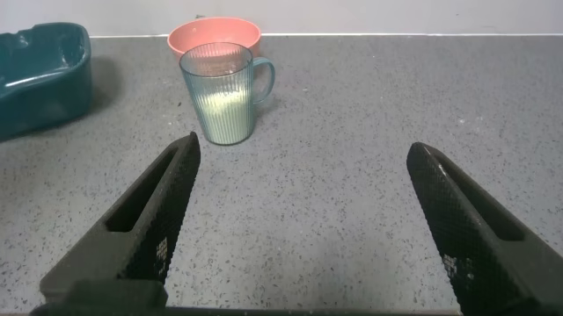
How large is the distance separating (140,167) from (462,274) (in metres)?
0.363

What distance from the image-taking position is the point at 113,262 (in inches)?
2.59

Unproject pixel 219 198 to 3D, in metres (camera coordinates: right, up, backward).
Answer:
(-0.069, -0.043, -0.328)

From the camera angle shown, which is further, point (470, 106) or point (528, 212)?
point (470, 106)

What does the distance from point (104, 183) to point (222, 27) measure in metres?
0.338

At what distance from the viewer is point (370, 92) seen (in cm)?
47.4

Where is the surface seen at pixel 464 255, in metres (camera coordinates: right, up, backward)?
(0.054, -0.028, -0.083)

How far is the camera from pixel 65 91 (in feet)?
1.240

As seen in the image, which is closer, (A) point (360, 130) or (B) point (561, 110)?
(A) point (360, 130)

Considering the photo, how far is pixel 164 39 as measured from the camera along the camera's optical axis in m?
0.617

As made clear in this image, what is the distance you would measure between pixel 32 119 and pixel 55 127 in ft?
0.128

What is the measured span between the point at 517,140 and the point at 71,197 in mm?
581

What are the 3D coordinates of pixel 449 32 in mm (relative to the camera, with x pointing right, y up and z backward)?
(378, 288, -630)

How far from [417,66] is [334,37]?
18.8cm

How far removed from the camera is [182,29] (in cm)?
48.2

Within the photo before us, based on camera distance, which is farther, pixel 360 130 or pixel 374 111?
pixel 374 111

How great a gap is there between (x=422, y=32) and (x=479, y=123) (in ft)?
1.035

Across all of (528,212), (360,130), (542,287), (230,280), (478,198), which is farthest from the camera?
(360,130)

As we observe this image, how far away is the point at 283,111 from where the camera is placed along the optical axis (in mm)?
439

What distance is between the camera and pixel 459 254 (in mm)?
85

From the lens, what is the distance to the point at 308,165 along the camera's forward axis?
36.2 centimetres

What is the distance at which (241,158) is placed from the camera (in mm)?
371

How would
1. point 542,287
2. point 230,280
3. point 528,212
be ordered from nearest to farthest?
point 542,287
point 230,280
point 528,212
